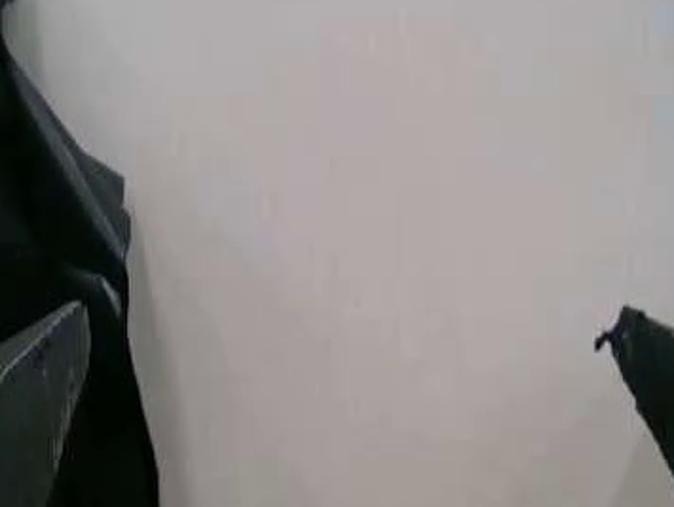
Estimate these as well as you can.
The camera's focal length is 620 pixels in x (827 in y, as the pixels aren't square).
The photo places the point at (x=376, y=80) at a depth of 0.485 meters.
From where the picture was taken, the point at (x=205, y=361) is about 0.508 meters away.
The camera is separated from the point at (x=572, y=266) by 0.531 meters.
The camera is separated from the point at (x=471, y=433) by 0.548 meters.
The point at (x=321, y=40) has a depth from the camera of 0.475 meters.
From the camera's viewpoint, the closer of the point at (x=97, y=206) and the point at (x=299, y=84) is the point at (x=97, y=206).
